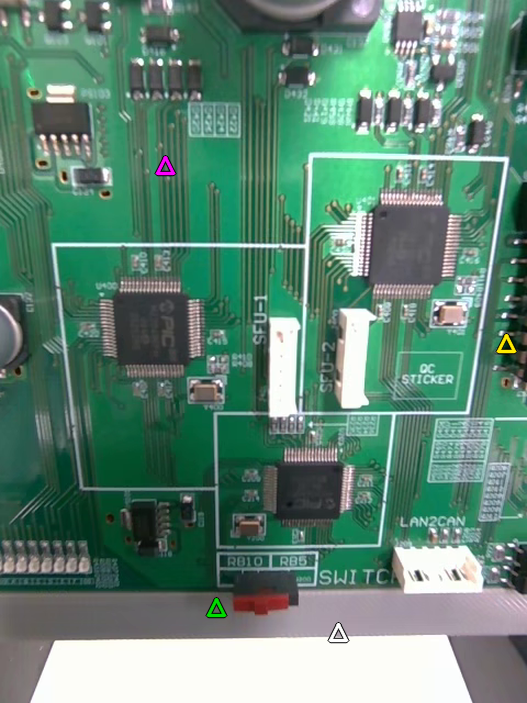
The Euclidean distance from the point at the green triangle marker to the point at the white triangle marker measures 22 millimetres.
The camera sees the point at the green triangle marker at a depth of 73 millimetres.
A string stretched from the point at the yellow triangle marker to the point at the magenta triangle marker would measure 52 millimetres.
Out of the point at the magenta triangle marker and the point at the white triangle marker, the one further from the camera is the point at the white triangle marker.
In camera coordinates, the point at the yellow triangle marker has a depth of 60 millimetres.
